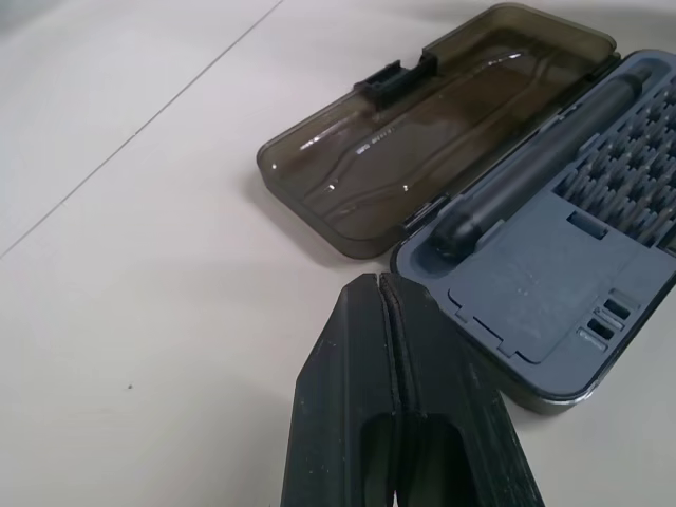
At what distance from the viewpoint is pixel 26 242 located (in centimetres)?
19.6

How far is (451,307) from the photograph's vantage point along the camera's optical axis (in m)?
0.141

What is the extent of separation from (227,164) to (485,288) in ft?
0.467

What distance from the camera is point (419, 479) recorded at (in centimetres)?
6.2

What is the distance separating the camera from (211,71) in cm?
26.7

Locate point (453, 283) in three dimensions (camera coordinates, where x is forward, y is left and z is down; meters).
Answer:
(0.146, -0.040, 0.009)

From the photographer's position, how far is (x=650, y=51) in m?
0.218

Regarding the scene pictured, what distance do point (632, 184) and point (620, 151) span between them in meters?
0.021

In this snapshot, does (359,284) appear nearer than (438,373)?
No

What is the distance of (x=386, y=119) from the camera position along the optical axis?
0.719 ft

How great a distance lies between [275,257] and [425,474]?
130 millimetres

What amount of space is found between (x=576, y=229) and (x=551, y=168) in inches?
1.15

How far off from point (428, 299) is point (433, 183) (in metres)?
0.121

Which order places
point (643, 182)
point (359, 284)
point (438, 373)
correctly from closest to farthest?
point (438, 373) → point (359, 284) → point (643, 182)

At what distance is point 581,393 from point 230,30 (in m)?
0.306

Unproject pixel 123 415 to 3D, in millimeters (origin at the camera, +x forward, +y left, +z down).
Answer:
(146, 76, 56)

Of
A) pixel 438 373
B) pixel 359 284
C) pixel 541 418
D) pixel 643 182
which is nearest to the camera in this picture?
pixel 438 373

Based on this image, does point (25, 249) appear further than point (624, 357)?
Yes

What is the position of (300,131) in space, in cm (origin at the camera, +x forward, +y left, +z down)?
(21.2, 1.9, -6.4)

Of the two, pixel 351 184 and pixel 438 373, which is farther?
pixel 351 184

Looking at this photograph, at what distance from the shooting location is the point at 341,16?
0.963 feet

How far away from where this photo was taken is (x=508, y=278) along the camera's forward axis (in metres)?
0.146

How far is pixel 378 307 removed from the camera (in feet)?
0.251
